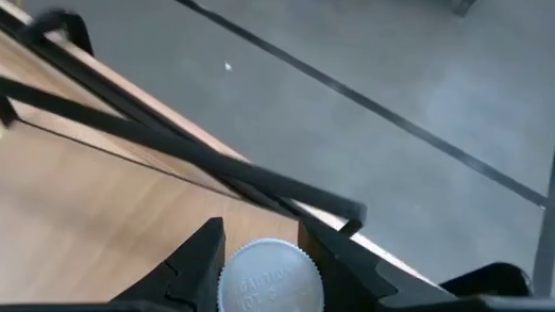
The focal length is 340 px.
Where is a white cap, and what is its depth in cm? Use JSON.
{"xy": [270, 297], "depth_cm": 8.0}
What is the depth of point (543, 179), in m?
1.666
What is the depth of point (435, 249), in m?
1.363
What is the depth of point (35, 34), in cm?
42.1
